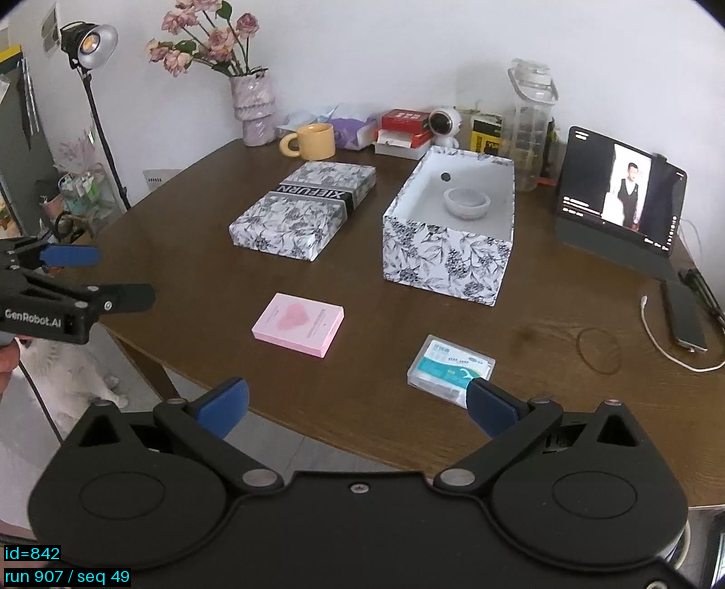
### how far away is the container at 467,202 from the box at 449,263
0.223 m.

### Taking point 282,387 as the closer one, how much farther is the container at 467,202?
0.206 m.

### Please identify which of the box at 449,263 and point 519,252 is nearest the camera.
The box at 449,263.

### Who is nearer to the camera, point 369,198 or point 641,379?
Point 641,379.

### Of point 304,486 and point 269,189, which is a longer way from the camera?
Point 269,189.

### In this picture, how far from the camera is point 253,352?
0.383 m.

